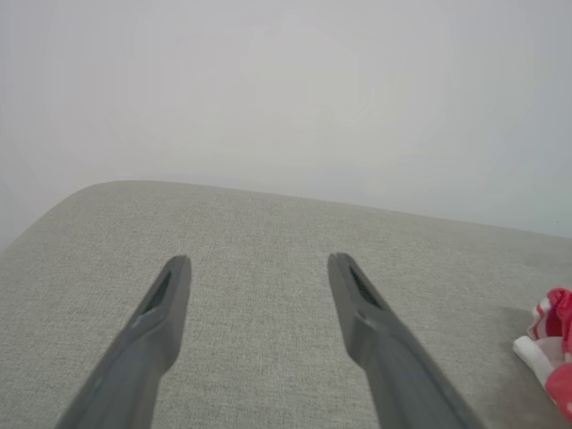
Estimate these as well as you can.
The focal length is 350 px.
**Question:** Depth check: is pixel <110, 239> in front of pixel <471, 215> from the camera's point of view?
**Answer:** yes

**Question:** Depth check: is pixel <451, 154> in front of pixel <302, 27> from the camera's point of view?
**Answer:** no

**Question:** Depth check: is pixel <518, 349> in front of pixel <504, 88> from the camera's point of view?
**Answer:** yes

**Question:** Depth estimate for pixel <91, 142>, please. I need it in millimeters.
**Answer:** 529 mm

